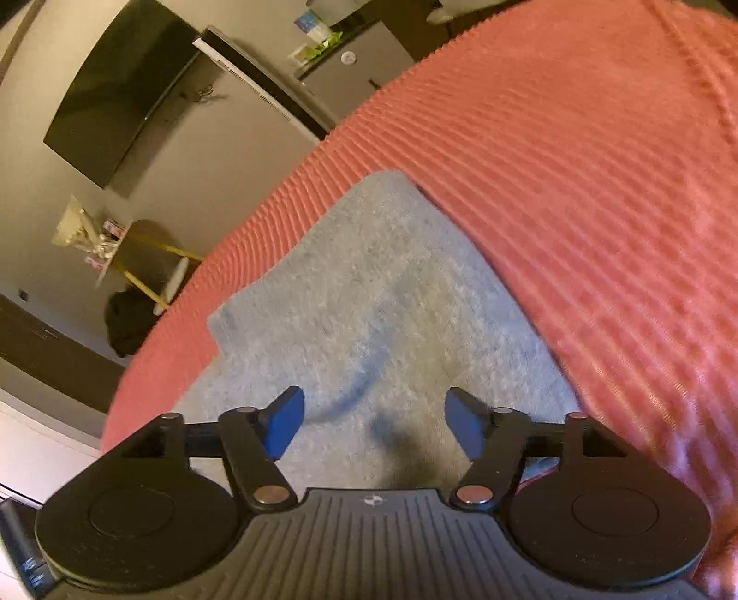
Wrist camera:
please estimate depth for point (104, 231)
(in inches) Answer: 65.8 in
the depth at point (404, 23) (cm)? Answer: 113.8 cm
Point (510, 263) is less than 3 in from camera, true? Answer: no
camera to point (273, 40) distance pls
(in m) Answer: 1.330 m
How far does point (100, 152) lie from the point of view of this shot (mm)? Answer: 1444 mm
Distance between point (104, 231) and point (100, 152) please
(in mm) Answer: 516 mm
